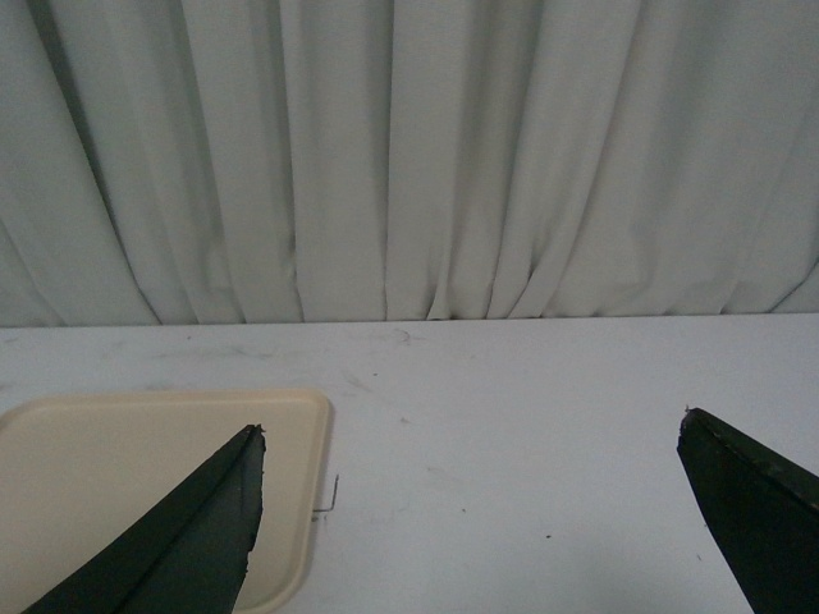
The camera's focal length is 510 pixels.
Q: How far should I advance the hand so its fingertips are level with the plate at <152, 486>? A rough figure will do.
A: 21 cm along the approach axis.
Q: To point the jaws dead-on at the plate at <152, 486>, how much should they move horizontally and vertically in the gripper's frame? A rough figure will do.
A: It's 22 cm left and 26 cm down in the gripper's frame.
